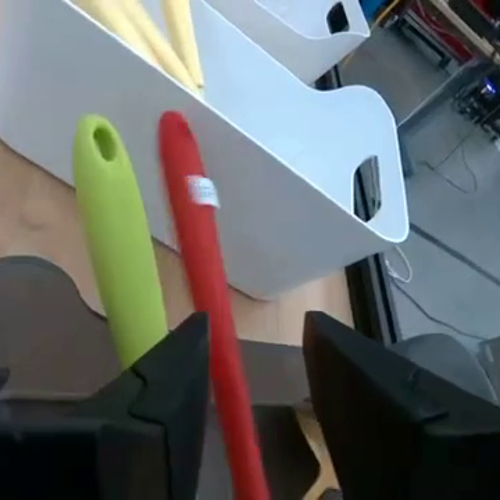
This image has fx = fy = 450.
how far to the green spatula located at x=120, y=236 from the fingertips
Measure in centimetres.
4.4 centimetres from the fingertips.
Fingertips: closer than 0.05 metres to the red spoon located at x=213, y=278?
Yep.
